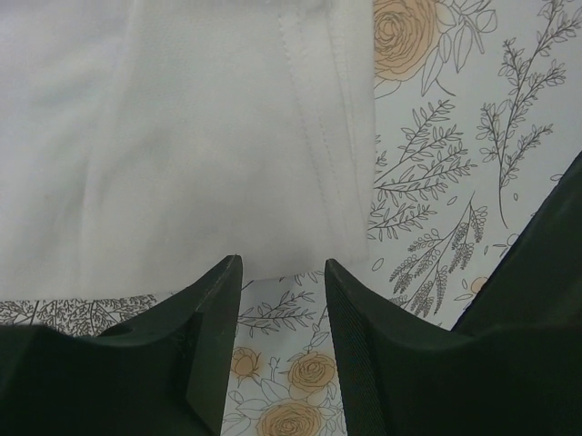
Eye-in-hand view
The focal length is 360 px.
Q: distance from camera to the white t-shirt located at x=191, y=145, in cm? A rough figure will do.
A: 15
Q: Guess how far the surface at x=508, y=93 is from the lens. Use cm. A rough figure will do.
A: 16
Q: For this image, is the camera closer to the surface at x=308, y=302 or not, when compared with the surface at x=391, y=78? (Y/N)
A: N.
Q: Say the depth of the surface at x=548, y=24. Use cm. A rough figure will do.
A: 15
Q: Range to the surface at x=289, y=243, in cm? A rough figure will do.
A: 17
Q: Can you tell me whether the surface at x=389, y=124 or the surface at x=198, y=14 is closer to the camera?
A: surface at x=198, y=14
